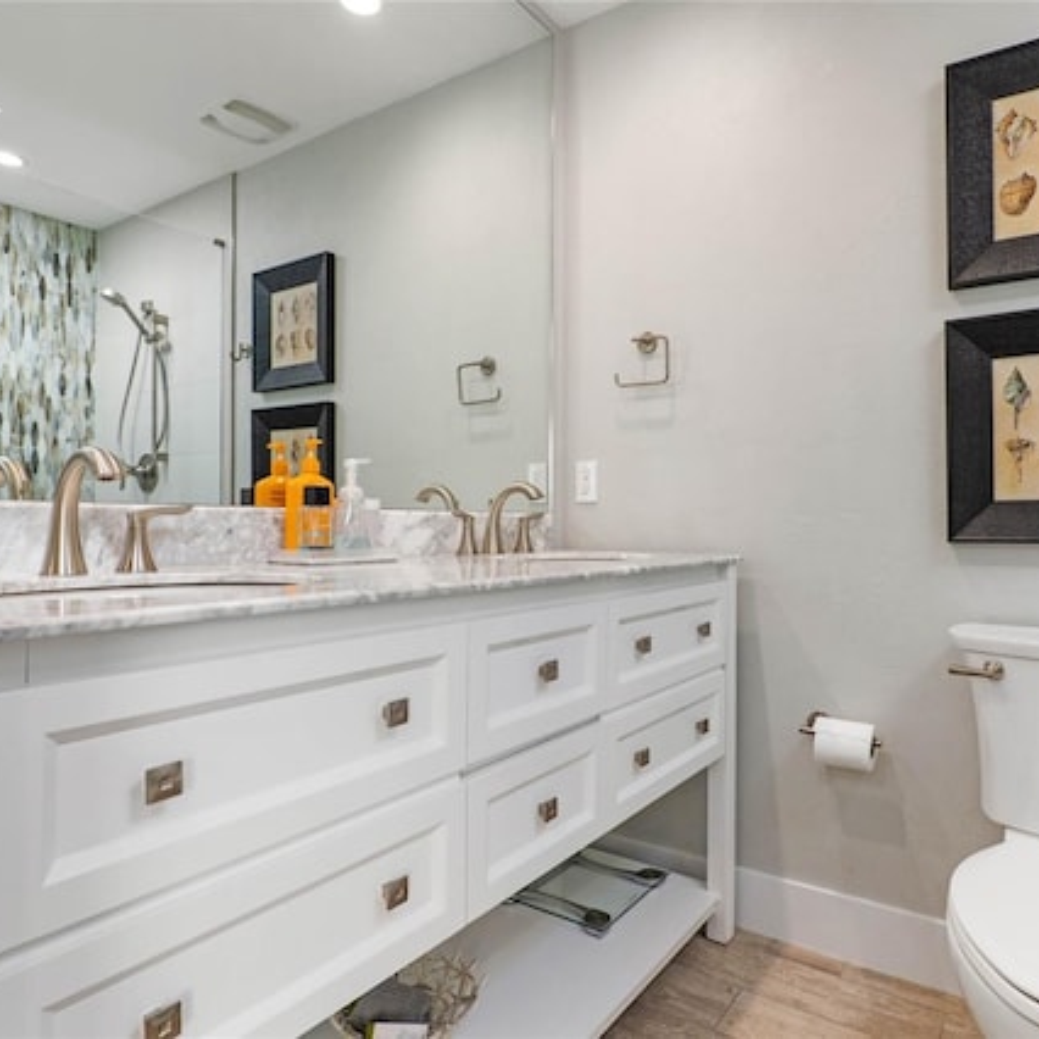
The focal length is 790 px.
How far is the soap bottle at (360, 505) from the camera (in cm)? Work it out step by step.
Edges: (359, 457), (358, 551)
True size: about 21.5 cm
Size in the image = sqrt((359 - 358)^2 + (551 - 457)^2) = 94 px
Depth = focal length * true size / size in the image = 790 * 21.5 / 94 = 180.7 cm
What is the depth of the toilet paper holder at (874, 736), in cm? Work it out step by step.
Edges: (802, 724), (882, 744)
True size: about 19.0 cm
Size in the image = sqrt((882 - 802)^2 + (744 - 724)^2) = 82 px
Depth = focal length * true size / size in the image = 790 * 19.0 / 82 = 183.0 cm
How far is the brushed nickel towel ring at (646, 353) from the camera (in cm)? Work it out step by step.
Edges: (613, 375), (672, 374)
True size: about 15.5 cm
Size in the image = sqrt((672 - 613)^2 + (375 - 374)^2) = 59 px
Depth = focal length * true size / size in the image = 790 * 15.5 / 59 = 207.5 cm
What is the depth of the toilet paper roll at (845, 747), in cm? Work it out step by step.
Edges: (811, 744), (878, 744)
True size: about 14.6 cm
Size in the image = 878 - 811 = 67 px
Depth = focal length * true size / size in the image = 790 * 14.6 / 67 = 172.1 cm
